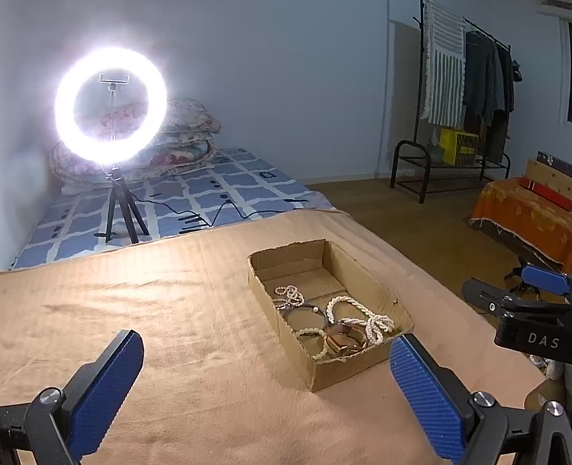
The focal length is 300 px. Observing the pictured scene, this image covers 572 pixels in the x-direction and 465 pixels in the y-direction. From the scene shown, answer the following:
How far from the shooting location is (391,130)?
226.8 cm

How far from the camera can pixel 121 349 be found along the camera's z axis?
0.089 meters

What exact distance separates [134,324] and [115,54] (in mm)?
581

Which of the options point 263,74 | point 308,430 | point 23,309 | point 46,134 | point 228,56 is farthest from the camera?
point 263,74

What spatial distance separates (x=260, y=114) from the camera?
5.795 feet

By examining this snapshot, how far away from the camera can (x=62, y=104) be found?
46.6cm

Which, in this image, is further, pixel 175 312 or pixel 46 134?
pixel 46 134

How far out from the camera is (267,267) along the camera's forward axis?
0.547 metres

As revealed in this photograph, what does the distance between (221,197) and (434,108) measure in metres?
1.699

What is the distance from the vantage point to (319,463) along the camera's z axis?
0.256 m

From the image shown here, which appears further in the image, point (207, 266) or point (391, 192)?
point (391, 192)

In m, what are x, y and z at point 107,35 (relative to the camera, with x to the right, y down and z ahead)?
(-0.919, -1.082, 1.132)

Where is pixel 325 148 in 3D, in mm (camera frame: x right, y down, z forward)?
(285, -607, 2088)

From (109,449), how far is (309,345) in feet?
1.014

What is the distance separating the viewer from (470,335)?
43.3 centimetres

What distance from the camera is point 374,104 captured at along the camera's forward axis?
2.095 meters

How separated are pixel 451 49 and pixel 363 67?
0.722m

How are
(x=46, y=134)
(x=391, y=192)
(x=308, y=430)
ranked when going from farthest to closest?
(x=391, y=192) > (x=46, y=134) > (x=308, y=430)

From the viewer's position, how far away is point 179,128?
1.114 meters

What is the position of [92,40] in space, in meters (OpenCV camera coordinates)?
(-0.999, -1.056, 1.099)

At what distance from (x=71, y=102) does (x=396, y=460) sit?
842 mm

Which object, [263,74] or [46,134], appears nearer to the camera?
[46,134]

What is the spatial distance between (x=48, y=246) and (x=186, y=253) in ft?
1.518
